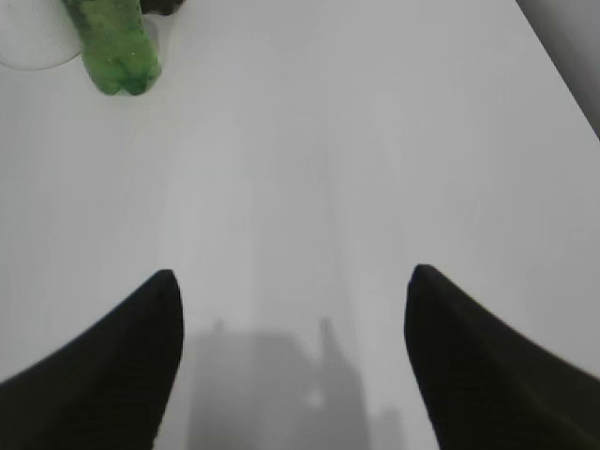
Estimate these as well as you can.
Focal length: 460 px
What's the depth to the surface at (176, 139)? Reply in plain English.
=> Depth: 36.5 cm.
Which is farther from the spot the photo was taken from, the surface at (442, 120) or the surface at (379, 268)? Reply in plain English.
=> The surface at (442, 120), I'd say.
What's the distance from my viewpoint to the surface at (487, 280)? Reply in plain English.
=> It's 30.0 cm away.
